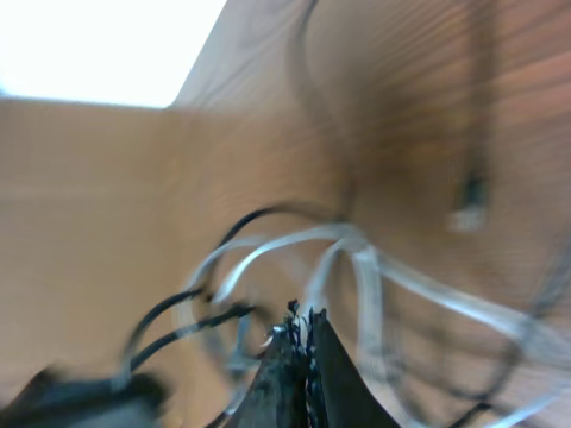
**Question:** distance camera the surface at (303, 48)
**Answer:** 40.4 cm.

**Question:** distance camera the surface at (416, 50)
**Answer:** 26.8 cm.

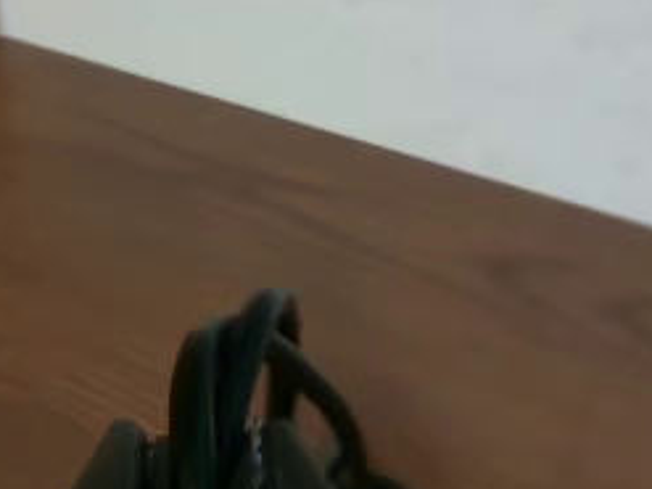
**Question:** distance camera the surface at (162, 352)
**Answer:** 54.4 cm.

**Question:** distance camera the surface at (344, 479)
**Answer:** 48.9 cm.

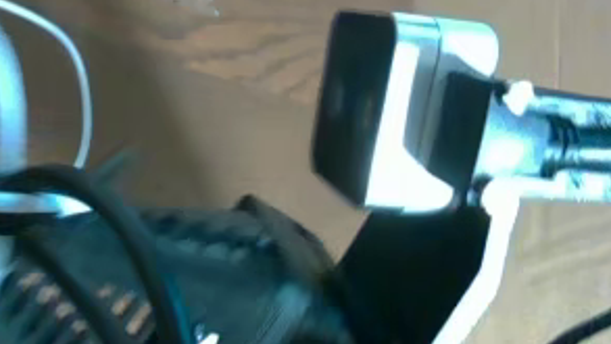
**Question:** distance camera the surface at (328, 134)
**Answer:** 15.3 cm.

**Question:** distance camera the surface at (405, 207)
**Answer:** 14.5 cm.

